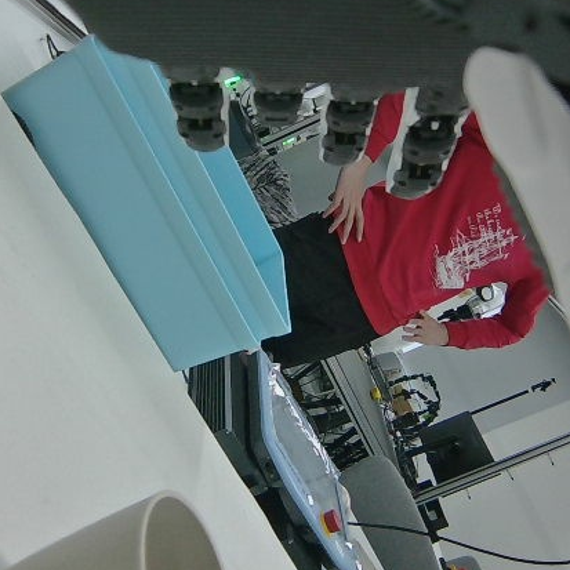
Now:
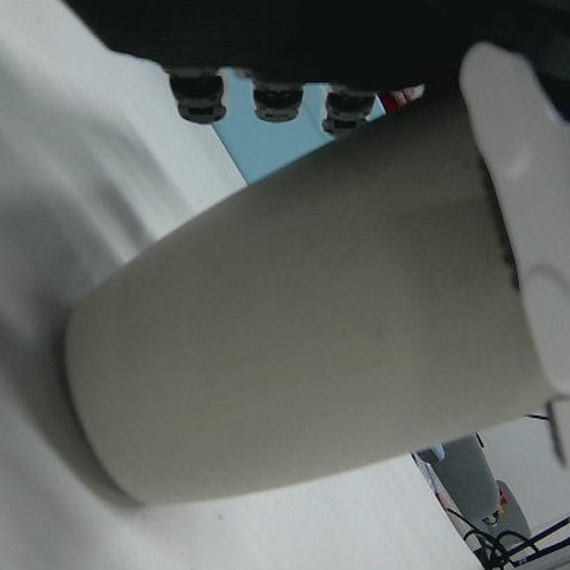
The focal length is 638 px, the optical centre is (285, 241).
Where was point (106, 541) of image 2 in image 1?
out of view
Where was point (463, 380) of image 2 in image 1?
out of view
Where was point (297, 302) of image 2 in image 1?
out of view
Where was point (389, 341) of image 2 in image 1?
out of view
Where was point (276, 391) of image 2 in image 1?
out of view
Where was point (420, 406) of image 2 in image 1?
out of view
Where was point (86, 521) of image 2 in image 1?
out of view
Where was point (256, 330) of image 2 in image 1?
out of view
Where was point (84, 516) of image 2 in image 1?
out of view
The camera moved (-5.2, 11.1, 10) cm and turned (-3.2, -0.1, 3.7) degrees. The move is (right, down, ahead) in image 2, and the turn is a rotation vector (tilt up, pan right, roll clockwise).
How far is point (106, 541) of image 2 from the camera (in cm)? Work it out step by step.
In image 1: out of view, so can't triangulate
Estimated depth ~ 13.3 cm
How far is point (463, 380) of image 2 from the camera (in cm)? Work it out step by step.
In image 1: out of view, so can't triangulate
Estimated depth ~ 10.5 cm
